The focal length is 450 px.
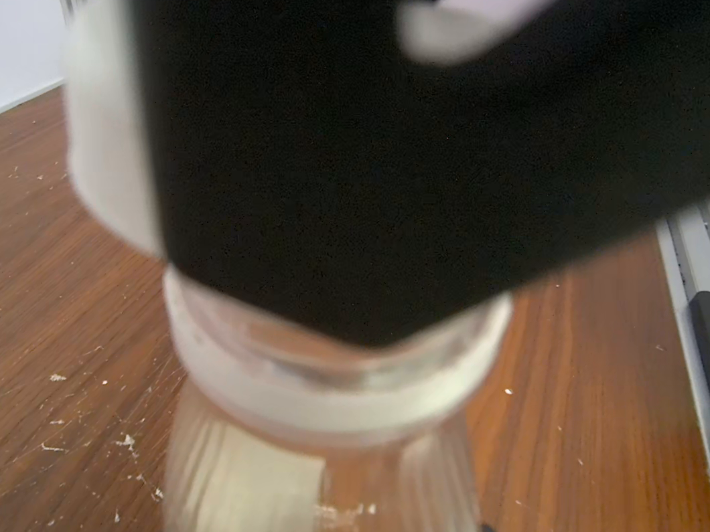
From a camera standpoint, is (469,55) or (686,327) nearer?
(469,55)

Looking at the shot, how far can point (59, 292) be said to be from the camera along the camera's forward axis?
0.301 metres

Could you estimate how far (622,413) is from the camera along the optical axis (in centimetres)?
28.7

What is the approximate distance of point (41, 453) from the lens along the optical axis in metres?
0.216

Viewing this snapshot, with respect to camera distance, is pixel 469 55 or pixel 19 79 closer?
pixel 469 55

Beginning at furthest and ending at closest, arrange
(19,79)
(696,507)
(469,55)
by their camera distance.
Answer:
(19,79)
(696,507)
(469,55)

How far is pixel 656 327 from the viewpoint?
345 millimetres

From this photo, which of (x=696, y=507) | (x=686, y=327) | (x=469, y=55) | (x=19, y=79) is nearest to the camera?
(x=469, y=55)

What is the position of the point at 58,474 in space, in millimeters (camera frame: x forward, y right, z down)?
(209, -153, 100)

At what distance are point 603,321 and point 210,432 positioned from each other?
337mm

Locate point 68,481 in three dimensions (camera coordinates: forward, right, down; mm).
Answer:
(208, -146, 103)

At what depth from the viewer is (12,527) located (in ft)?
0.619

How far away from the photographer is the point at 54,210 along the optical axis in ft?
1.223

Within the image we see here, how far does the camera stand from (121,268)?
32.5 centimetres

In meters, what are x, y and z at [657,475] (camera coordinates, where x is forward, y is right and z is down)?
(0.259, 0.158, 0.105)

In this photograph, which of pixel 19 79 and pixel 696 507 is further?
pixel 19 79

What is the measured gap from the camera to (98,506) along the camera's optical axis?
0.661 ft

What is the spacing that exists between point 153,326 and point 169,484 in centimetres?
24.2

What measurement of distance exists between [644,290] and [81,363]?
1.335 feet

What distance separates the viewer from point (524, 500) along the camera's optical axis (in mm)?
237

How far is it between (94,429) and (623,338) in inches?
13.50

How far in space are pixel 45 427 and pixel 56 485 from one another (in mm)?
36

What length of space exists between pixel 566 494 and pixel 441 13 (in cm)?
26.3
